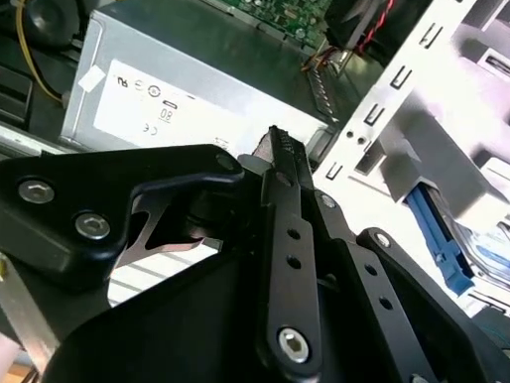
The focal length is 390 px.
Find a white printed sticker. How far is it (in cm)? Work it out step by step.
Pixel: (144, 111)
Edges: (103, 92), (237, 150)
Size in the image = sqrt((237 - 103)^2 + (150 - 92)^2) = 146 px
True size ≈ 8.0 cm
Depth = focal length * true size / size in the image = 390 * 8.0 / 146 = 21.4 cm
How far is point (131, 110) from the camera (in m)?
0.22
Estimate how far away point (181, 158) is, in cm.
11.0
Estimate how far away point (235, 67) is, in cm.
21.8
